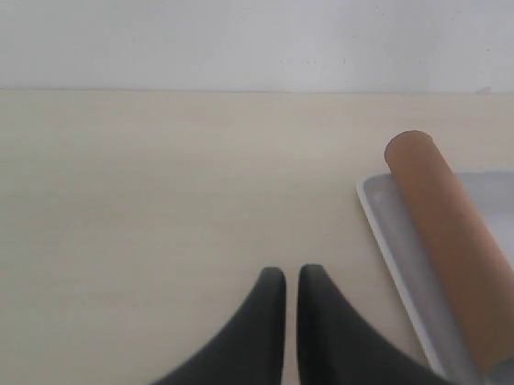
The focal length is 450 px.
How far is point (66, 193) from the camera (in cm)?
44.7
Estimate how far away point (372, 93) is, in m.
0.678
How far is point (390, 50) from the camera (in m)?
0.639
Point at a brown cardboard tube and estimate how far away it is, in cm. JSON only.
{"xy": [512, 346], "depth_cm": 26.7}
